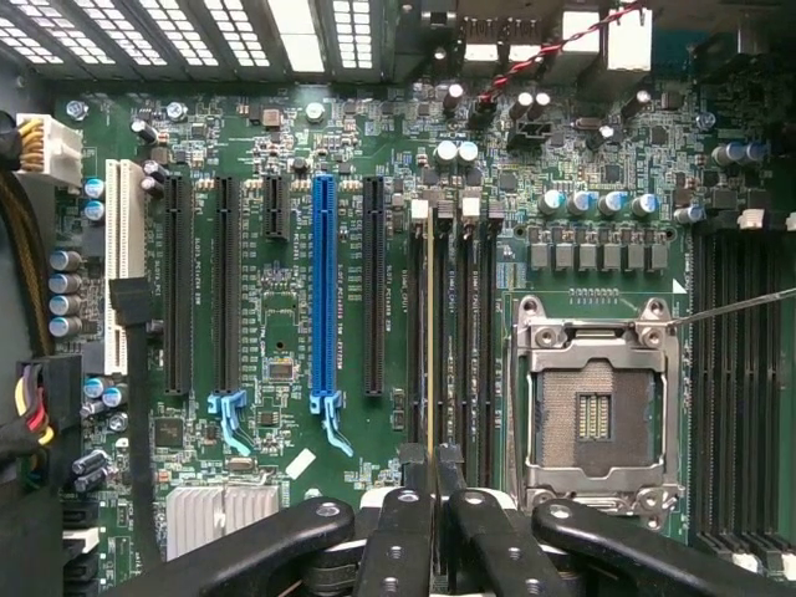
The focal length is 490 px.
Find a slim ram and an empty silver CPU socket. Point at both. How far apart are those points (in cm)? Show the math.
Slim ram: pixel (432, 335), depth ~ 20.0 cm
Empty silver CPU socket: pixel (597, 417), depth ~ 21.1 cm
Gap across the image ~ 8.1 cm
Depth gap = 21.1 - 20.0 = 1.1 cm
Total distance = sqrt(gap across the image**2 + depth gap**2) = sqrt(8.1**2 + 1.1**2) = 8.2 cm
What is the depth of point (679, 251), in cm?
21.4
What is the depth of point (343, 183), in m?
0.210
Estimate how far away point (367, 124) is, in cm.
21.0
